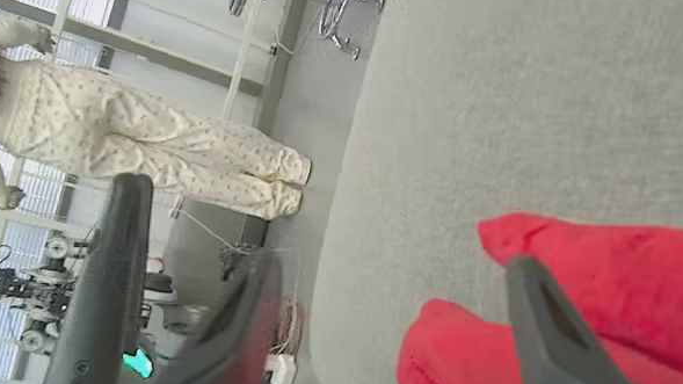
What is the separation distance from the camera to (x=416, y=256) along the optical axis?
33.9 centimetres

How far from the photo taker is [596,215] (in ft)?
0.68

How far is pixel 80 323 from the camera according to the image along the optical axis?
217 millimetres

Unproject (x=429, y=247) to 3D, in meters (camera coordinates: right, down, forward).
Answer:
(0.050, 0.032, 0.324)

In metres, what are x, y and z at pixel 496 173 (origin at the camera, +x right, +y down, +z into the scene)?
(0.076, -0.009, 0.275)

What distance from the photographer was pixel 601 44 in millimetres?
223

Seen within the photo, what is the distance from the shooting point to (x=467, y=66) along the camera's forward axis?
32.7 centimetres

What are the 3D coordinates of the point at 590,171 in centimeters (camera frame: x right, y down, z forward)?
(9.5, -0.8, 21.4)

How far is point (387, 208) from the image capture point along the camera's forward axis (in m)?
0.40

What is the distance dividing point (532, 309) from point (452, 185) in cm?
22.9

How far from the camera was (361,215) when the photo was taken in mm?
446

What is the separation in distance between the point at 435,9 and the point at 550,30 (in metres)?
0.15

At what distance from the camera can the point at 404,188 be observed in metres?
0.38

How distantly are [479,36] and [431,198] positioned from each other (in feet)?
0.31

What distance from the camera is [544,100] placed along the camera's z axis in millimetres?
250
